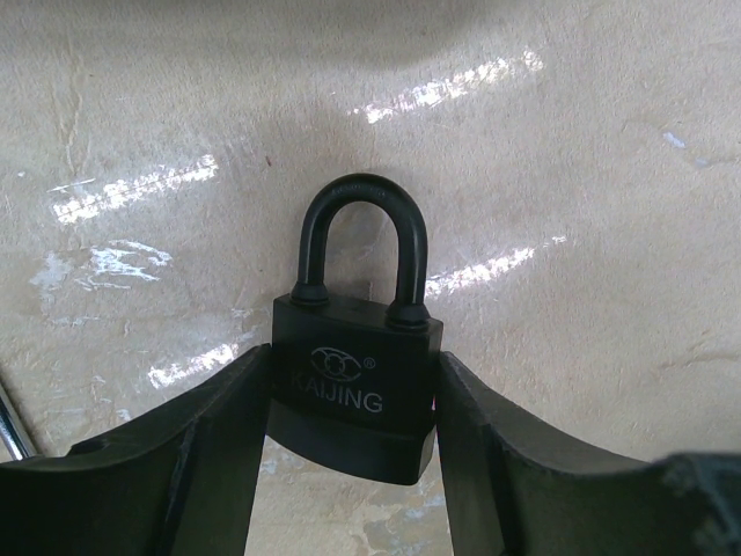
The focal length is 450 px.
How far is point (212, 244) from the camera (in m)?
0.151
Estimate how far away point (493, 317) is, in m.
0.169
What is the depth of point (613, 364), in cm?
18.0
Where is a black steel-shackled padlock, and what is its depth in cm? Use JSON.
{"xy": [353, 359], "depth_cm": 12.9}
